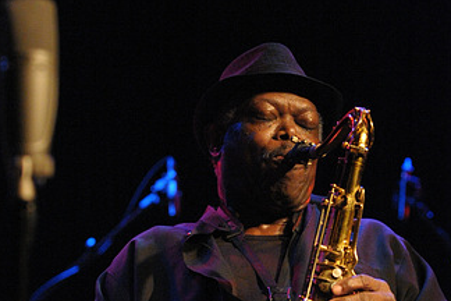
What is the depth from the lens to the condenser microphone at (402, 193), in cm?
582.0
